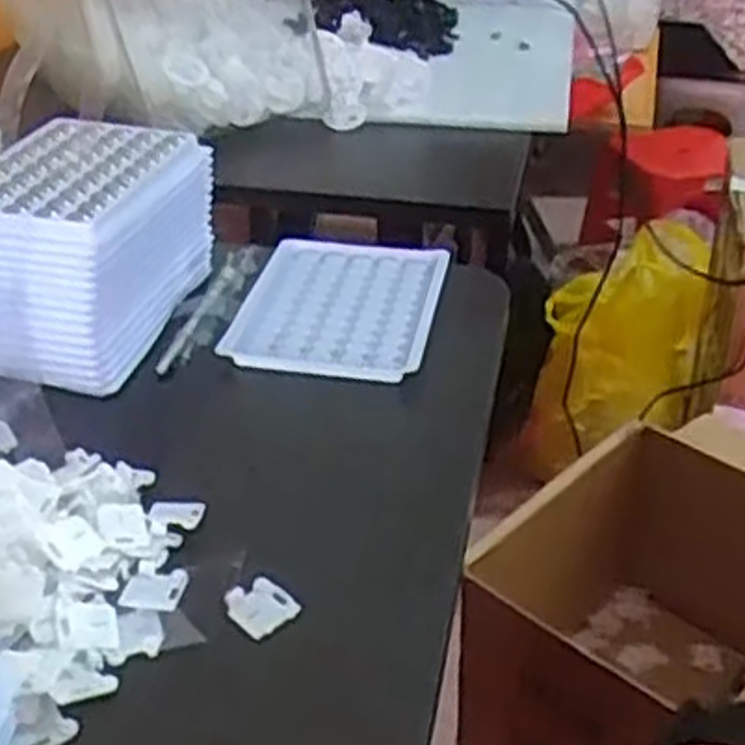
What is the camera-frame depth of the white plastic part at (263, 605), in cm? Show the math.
Opposite edges: (236, 585), (280, 629)
True size across the view ~ 2.2 cm
Size in the image = sqrt((280 - 236)**2 + (629 - 585)**2) = 62 px
Focal length ~ 1070 px
Distance = focal length * true size / size in the image = 1070 * 2.2 / 62 = 38.0 cm
